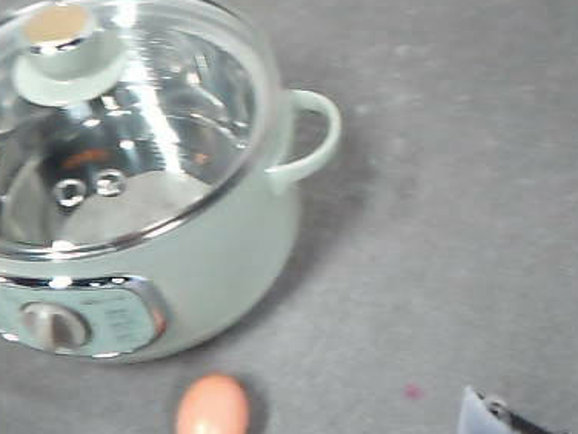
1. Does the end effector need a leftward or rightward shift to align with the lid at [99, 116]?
left
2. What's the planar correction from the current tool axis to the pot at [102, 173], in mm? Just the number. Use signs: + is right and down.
-105, 47
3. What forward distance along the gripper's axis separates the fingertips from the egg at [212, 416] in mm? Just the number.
235
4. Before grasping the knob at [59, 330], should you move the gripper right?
No.
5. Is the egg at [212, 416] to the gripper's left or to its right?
left
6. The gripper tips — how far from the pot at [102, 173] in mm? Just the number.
426
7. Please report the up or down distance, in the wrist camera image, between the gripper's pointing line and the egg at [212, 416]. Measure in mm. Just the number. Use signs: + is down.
153
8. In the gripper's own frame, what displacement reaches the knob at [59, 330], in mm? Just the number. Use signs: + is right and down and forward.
-103, 102, 246
